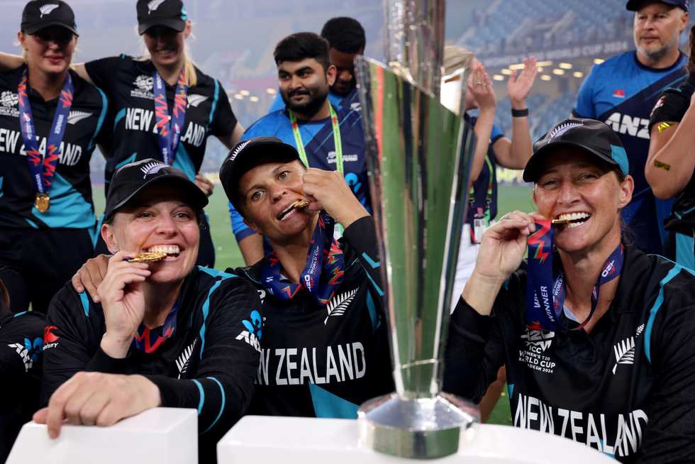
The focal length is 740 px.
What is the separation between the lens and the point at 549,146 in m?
1.49

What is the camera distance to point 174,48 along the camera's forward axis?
2.86m

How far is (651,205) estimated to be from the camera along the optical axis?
2.82 metres

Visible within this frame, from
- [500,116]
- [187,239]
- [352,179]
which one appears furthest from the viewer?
[500,116]

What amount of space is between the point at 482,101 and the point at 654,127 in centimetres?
114

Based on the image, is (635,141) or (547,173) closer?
(547,173)

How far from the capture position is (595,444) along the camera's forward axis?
1.41m

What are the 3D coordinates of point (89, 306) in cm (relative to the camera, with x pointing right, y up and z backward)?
(-58, -17, -166)

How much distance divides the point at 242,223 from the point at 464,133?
7.87 ft

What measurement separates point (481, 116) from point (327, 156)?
0.79 m

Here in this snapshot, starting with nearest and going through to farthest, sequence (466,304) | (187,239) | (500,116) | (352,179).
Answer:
(466,304) → (187,239) → (352,179) → (500,116)

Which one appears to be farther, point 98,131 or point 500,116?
point 500,116

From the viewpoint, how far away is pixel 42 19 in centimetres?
267

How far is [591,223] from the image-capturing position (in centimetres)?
149

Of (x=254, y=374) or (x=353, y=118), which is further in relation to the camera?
(x=353, y=118)

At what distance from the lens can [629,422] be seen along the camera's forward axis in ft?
4.50

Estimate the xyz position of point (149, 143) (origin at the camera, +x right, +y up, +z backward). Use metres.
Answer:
(-0.77, 0.34, -2.87)

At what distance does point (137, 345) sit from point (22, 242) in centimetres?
139

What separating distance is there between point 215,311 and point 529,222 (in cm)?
69

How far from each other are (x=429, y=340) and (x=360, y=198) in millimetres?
2226

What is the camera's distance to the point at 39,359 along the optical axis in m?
1.80

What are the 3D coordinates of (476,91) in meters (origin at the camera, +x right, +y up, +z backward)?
(0.56, 0.61, -3.24)

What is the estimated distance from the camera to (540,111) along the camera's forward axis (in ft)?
60.3
